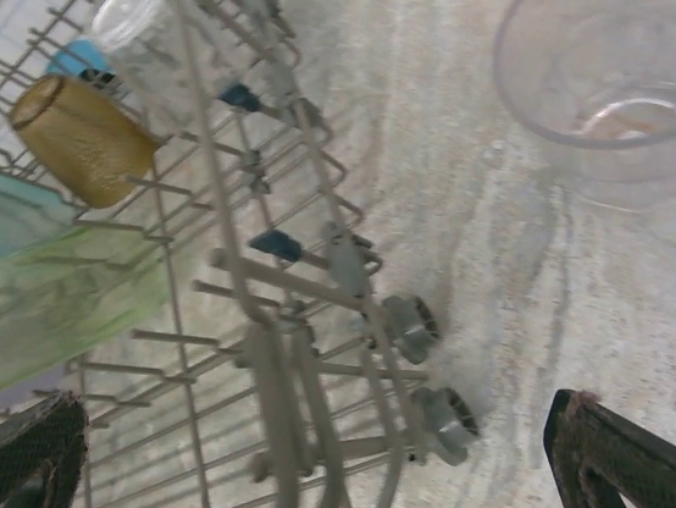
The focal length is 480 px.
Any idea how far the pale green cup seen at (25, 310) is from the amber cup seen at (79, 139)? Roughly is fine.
Around 12 centimetres
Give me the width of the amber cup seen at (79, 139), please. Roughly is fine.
Around 9 centimetres
